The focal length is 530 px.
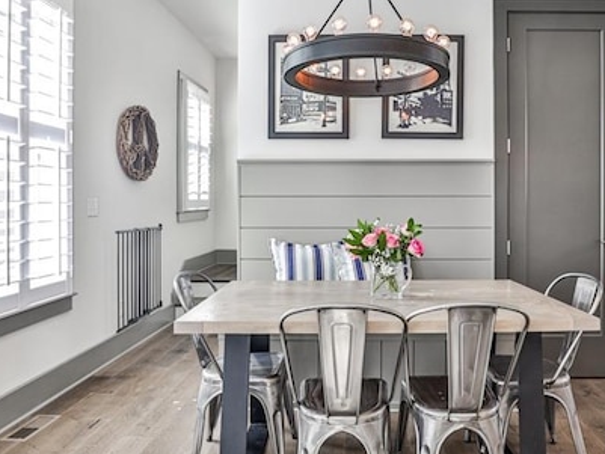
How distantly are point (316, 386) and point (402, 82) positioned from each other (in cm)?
150

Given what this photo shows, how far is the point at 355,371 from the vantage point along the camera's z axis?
6.51 ft

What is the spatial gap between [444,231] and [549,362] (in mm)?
1298

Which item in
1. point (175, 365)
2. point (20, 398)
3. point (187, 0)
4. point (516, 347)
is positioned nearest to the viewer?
point (516, 347)

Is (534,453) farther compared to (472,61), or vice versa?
(472,61)

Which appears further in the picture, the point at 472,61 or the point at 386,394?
the point at 472,61

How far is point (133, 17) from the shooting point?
181 inches

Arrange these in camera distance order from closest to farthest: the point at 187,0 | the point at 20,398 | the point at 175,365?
the point at 20,398 → the point at 175,365 → the point at 187,0

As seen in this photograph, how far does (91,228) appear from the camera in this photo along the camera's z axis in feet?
13.0

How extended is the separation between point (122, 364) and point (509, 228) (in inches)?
121

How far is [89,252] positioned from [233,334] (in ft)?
7.11

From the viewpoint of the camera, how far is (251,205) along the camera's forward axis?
3726 millimetres

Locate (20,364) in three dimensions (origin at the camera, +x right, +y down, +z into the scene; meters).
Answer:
(-1.58, 0.77, 3.22)

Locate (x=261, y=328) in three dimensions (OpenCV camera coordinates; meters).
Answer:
(-0.15, 0.39, 2.12)

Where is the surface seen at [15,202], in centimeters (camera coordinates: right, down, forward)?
(-153, -14, 302)

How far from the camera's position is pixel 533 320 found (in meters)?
2.08

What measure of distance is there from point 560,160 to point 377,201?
134cm

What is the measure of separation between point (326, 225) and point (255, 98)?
39.8 inches

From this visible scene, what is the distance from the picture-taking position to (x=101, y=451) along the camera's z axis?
9.22 feet

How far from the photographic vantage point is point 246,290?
2.87 meters

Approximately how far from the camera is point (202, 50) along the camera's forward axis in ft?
21.0

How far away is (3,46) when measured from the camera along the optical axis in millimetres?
2895

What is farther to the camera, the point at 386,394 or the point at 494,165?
the point at 494,165
